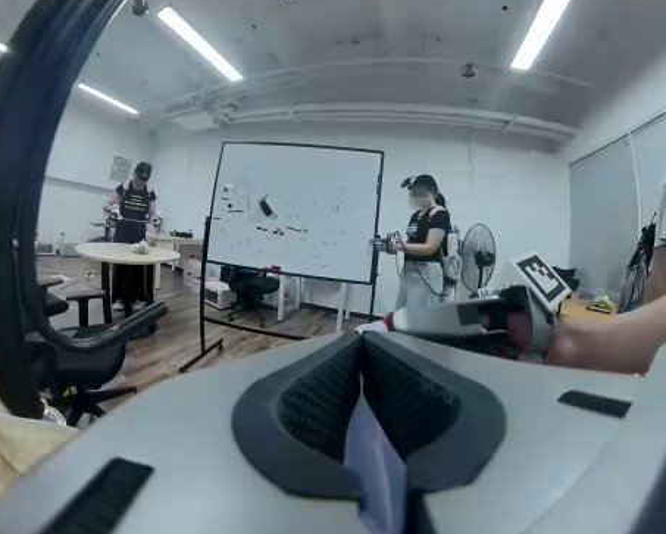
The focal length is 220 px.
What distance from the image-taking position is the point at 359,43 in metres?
2.116

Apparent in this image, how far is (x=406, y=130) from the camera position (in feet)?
9.102

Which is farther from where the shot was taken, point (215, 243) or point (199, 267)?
point (199, 267)

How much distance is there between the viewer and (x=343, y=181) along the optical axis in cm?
143.7

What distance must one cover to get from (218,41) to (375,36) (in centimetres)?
224.0

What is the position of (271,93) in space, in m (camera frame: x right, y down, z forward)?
(-1.122, -2.816, 2.995)

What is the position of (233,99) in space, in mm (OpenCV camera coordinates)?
(-1759, -2681, 2946)

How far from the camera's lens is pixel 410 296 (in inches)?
64.27

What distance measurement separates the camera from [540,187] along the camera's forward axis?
2.268 metres

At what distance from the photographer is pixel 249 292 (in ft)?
8.576

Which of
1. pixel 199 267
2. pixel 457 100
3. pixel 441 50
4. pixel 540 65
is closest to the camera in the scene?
pixel 540 65

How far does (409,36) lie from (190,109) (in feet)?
12.080

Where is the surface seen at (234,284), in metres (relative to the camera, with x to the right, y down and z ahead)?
(-1.140, 0.223, 2.551)

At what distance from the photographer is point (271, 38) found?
207.6 centimetres

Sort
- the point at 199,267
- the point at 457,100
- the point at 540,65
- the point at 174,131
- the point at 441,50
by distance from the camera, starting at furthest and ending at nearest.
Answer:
the point at 174,131 > the point at 199,267 > the point at 457,100 > the point at 441,50 > the point at 540,65

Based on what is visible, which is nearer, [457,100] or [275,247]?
[275,247]

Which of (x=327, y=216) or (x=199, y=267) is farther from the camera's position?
(x=199, y=267)

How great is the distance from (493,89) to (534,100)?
0.677 meters

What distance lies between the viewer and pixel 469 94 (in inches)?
87.55

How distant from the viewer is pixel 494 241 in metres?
2.303

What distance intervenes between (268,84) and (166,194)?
10.271 feet

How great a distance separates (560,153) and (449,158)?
1906 mm

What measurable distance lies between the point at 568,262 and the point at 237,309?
4.567 m
